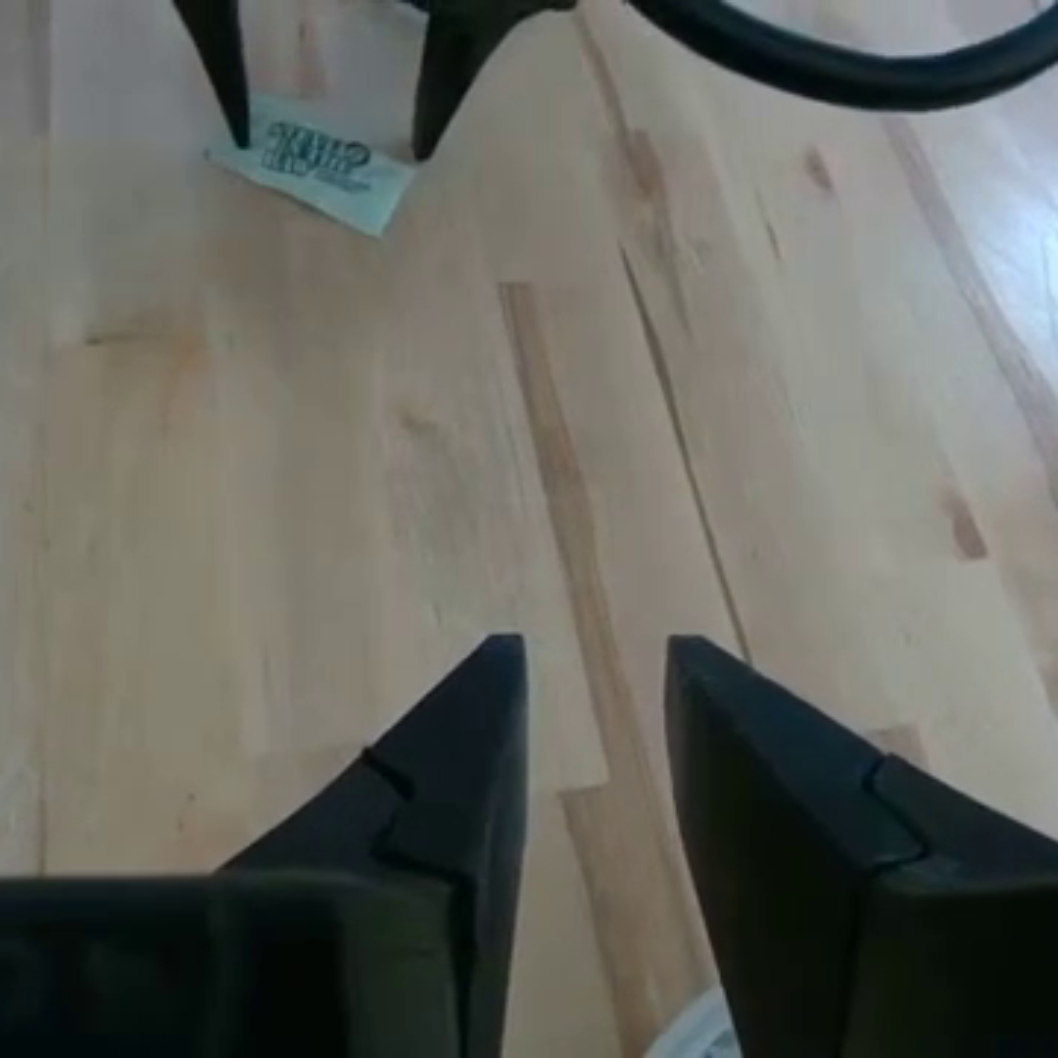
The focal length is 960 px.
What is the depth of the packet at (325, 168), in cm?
31.4
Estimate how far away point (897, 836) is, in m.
0.063
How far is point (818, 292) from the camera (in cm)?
31.9
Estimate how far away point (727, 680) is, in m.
0.093
